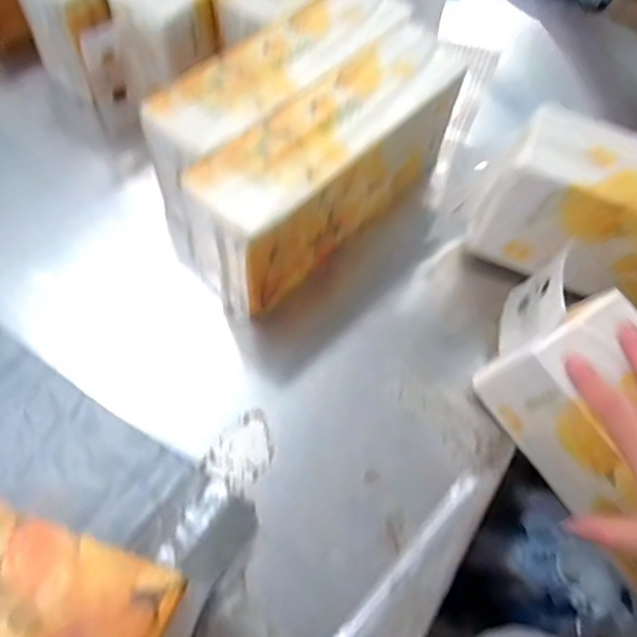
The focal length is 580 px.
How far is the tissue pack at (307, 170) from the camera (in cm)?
56.8
